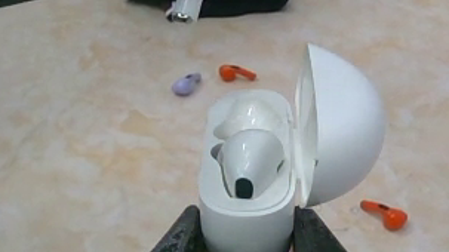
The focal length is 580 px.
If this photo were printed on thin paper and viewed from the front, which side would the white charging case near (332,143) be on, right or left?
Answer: Right
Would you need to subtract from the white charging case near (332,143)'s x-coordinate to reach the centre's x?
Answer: Yes
